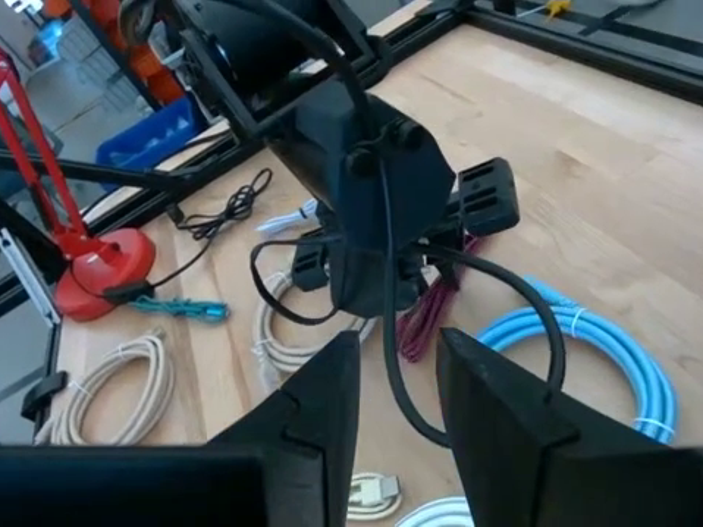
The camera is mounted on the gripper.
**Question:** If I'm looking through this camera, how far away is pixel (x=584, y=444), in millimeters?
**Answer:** 58

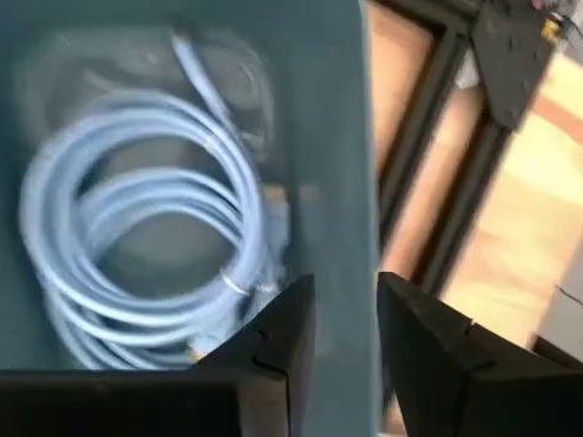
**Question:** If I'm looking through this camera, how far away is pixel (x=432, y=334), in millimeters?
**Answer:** 68

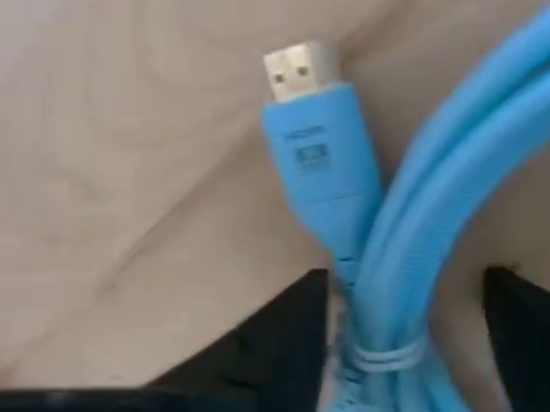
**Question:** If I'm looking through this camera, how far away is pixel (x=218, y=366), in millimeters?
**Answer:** 66

